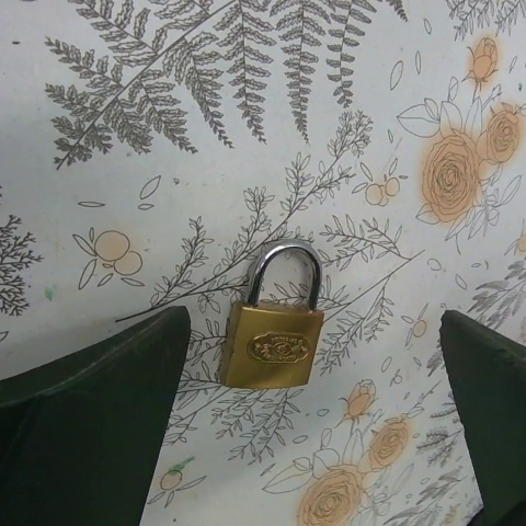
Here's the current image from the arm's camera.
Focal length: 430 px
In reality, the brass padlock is 3.7 cm wide.
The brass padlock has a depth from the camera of 16.0 cm.
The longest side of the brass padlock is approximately 5.7 cm.
